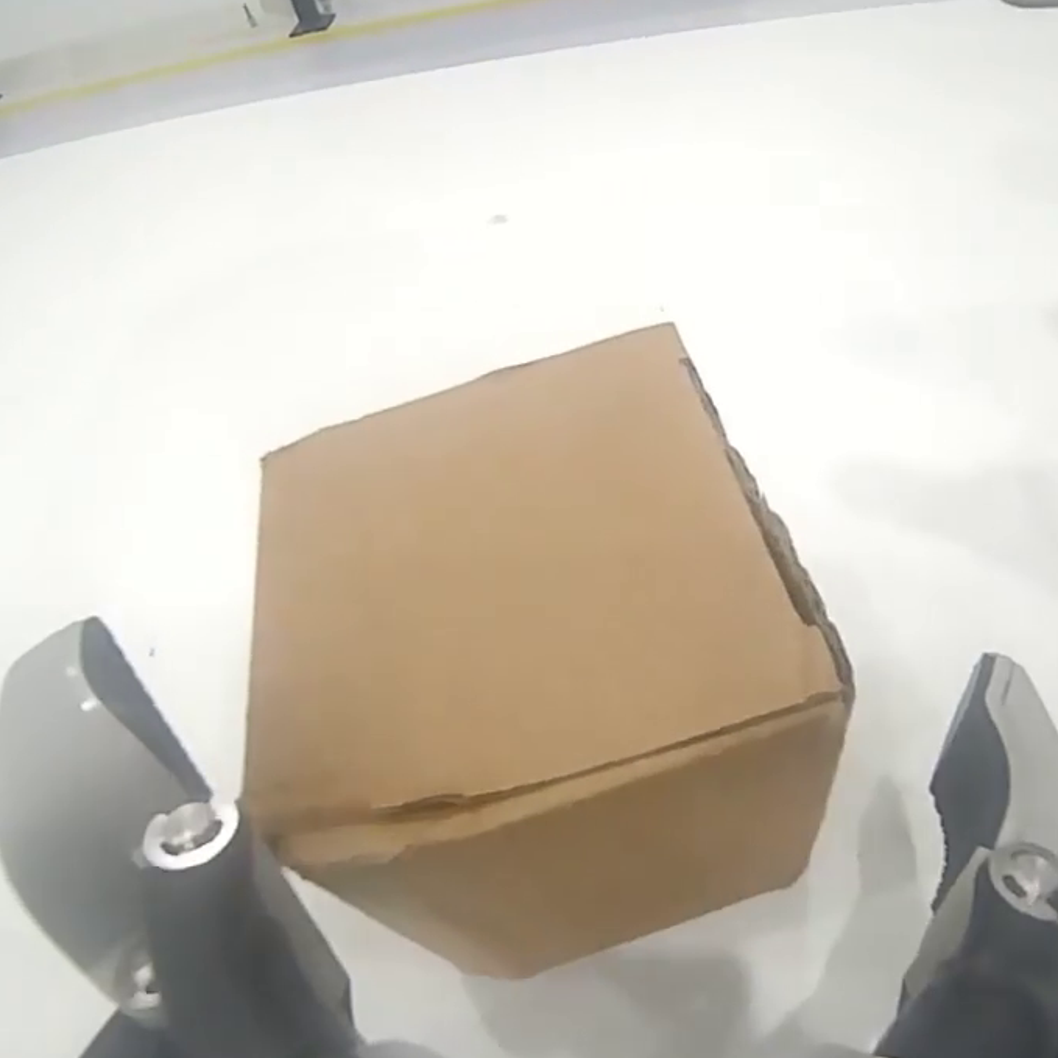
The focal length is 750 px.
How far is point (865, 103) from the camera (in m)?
0.338
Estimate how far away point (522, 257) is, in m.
0.307
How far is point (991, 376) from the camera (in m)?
0.233
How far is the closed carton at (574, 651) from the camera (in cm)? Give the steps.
Physical size: about 8.1 cm
Edges: (245, 764), (805, 572)
Size in pixels = sqrt((805 - 245)^2 + (764 - 572)^2) = 592 px
Depth = focal length * physical size / size in pixels = 750 * 8.1 / 592 = 10.3 cm
